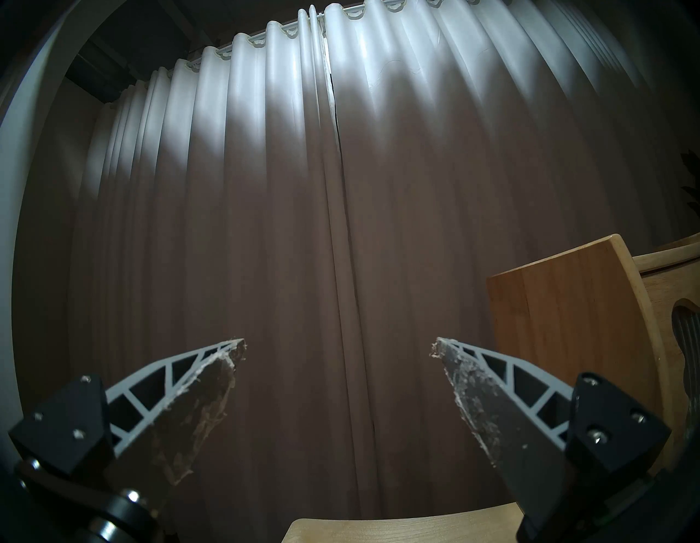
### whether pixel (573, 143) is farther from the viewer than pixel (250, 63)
No

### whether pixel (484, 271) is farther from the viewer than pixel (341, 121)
No

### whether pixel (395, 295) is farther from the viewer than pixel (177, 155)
No

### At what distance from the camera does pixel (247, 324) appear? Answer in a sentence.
From the lens, pixel (247, 324) is about 43.9 inches away.

